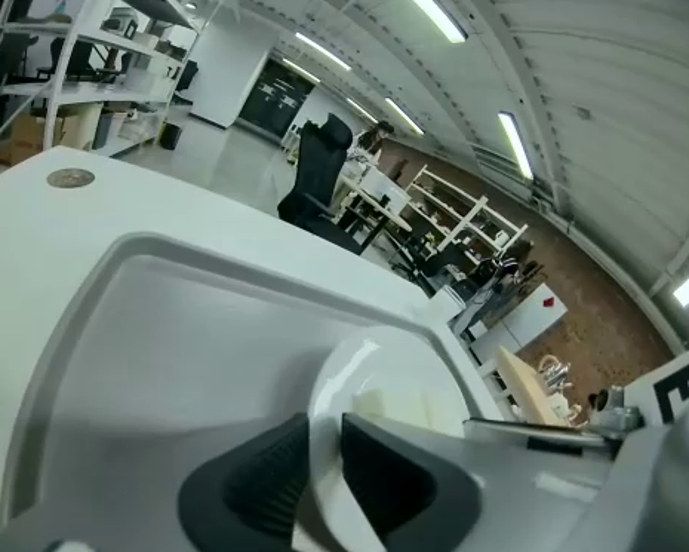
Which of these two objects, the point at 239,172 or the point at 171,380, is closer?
the point at 171,380

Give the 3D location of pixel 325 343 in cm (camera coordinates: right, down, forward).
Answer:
(-1.5, 5.4, 17.4)

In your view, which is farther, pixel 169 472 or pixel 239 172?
pixel 239 172

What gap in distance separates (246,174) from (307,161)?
2.198 m

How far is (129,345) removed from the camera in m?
0.080

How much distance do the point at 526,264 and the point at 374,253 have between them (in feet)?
7.713

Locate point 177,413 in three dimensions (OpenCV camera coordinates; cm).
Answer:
(-7.6, 6.1, 7.4)

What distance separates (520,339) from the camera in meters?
2.613

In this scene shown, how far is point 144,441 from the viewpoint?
0.056 meters

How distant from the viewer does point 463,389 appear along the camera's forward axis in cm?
24.3

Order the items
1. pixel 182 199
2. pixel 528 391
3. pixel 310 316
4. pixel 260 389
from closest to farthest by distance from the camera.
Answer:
pixel 260 389
pixel 310 316
pixel 182 199
pixel 528 391

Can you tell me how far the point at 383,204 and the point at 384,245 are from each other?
7.714 feet

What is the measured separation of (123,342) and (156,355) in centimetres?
1.9

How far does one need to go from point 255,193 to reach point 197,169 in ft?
2.434

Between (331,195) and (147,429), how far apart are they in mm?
1689

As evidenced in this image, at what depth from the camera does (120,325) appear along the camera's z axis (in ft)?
0.269

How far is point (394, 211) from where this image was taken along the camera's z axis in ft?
7.335

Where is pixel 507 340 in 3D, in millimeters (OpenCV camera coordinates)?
(2335, 844, 2746)

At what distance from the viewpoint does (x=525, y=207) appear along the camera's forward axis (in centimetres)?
331.7

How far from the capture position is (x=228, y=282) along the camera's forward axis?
157mm

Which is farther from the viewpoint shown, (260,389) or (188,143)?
(188,143)

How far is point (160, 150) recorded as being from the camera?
1985mm

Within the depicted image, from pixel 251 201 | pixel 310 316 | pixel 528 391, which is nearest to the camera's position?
pixel 310 316
